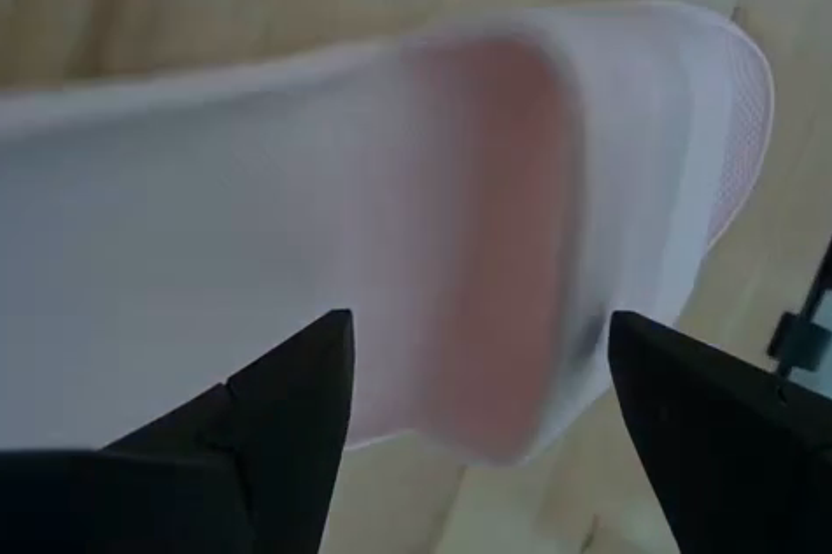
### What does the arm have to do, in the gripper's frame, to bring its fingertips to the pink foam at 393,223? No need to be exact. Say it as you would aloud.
Left two centimetres, then up one centimetre, then forward four centimetres.

